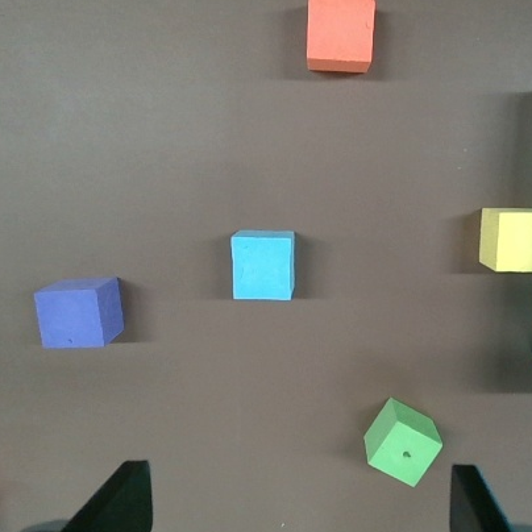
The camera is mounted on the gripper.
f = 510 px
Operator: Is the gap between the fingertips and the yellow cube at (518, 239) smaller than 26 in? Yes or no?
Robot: yes
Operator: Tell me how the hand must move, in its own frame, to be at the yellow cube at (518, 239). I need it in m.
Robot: Shift 0.191 m right, 0.071 m up and 0.348 m forward.
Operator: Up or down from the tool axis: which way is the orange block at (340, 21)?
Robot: Move up.
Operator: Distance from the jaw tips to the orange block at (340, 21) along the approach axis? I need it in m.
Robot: Around 0.323 m to go.
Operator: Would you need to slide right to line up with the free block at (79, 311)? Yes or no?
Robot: no
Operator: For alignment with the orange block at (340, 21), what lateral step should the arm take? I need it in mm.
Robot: It's 15 mm right.
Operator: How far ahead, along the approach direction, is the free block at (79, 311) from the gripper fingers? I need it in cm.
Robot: Around 34.9 cm forward.
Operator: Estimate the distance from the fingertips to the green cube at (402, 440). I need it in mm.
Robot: About 406 mm from the green cube at (402, 440).
